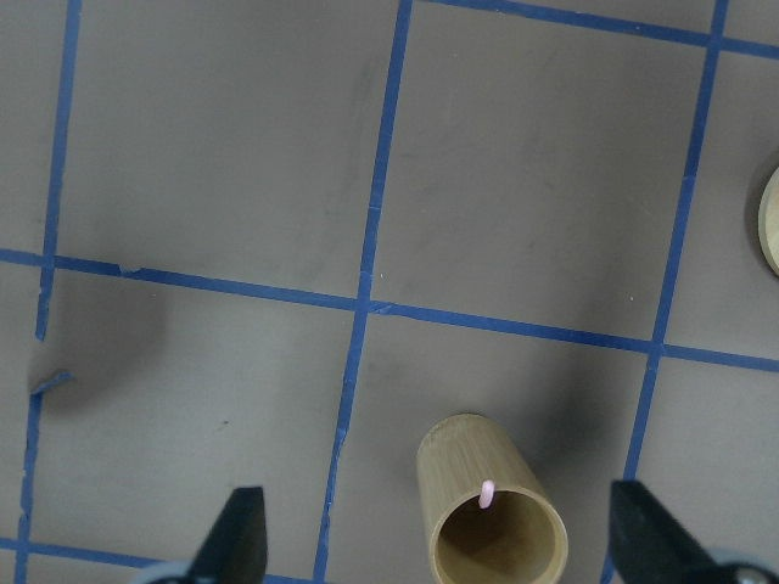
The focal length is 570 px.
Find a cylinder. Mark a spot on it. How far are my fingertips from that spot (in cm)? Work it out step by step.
Where the fingertips would meet: at (433, 495), depth ≈ 16.0 cm
Cylinder: at (513, 542), depth ≈ 39.7 cm
Forward = object depth − fingertip depth = 39.7 − 16.0 = 23.7 cm
Right of the fingertips ≈ 7.3 cm
Down from the fingertips ≈ 11.8 cm
Straight-line distance = √(forward² + right² + down²) = √(23.7² + 7.3² + 11.8²) = 27.5 cm
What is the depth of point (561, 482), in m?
0.465
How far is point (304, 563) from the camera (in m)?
0.470
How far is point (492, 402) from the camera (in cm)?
45.7
